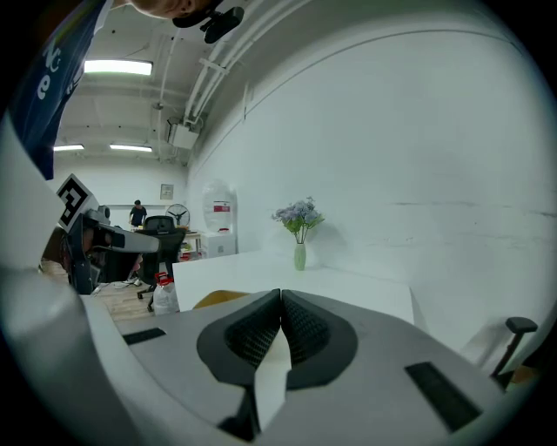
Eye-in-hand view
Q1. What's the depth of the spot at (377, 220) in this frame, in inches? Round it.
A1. approximately 18in

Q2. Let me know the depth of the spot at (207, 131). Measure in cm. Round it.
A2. approximately 245cm

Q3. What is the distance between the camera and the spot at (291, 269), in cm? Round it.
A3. approximately 61cm

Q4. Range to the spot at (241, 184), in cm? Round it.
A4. approximately 121cm

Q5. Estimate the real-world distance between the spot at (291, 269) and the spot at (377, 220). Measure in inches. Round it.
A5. approximately 17in

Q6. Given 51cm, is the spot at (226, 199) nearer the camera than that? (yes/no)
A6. no

